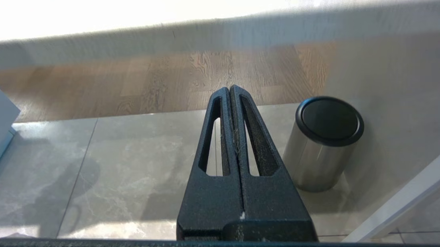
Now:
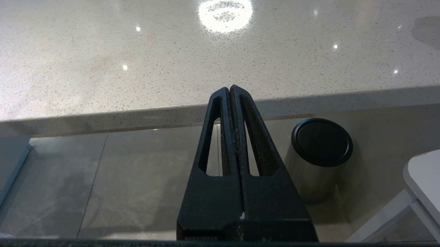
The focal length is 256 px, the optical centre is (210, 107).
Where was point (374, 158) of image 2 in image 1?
[388, 137]
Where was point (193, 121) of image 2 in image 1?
[177, 48]
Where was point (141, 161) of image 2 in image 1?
[132, 147]
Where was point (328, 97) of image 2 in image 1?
[356, 12]
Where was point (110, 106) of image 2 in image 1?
[69, 28]
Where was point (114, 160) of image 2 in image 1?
[104, 146]
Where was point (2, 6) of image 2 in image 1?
out of view
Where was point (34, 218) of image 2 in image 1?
[14, 206]
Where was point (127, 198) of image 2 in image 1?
[116, 185]
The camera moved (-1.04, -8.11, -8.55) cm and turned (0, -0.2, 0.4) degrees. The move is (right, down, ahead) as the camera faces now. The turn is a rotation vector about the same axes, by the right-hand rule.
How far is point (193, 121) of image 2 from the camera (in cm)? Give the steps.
In image 1: (177, 48)
Lens distortion: small
With the camera's turn undone = (177, 48) rotated by (0, 0.2, -0.4) degrees = (177, 48)
Parallax in y = 48 - 121 = -73 px
Pixels from centre = 48 - 107 = -59 px
Depth = (focal length * move down - pixels from centre * move ahead) / parallax = (256 * (-8.11) - (-59) * (-8.55)) / (-73) = (-2076.16 - 504.45) / (-73) = -2580.61 / (-73) = 35.4 cm
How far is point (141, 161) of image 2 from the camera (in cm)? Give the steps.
In image 1: (132, 147)
Lens distortion: small
With the camera's turn undone = (132, 147) rotated by (0, 0.2, -0.4) degrees = (133, 147)
Parallax in y = 147 - 161 = -14 px
Pixels from centre = 147 - 107 = 40 px
Depth = (focal length * move down - pixels from centre * move ahead) / parallax = (256 * (-8.11) - 40 * (-8.55)) / (-14) = (-2076.16 - (-342)) / (-14) = -1734.16 / (-14) = 123.9 cm
